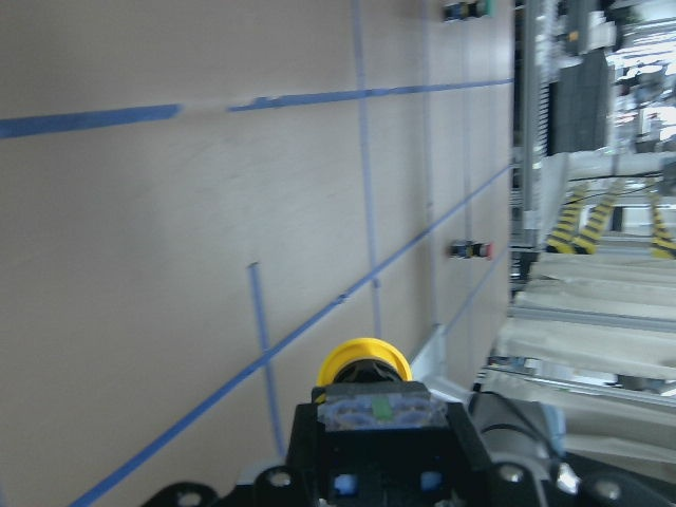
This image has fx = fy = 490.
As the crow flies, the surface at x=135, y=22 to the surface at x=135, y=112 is 7 cm.
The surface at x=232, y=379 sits 51 cm from the camera.
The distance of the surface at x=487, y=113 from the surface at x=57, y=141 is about 107 cm.
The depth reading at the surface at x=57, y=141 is 33 cm.
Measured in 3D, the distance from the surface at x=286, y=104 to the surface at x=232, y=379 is 31 cm.
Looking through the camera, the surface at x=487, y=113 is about 120 cm away.
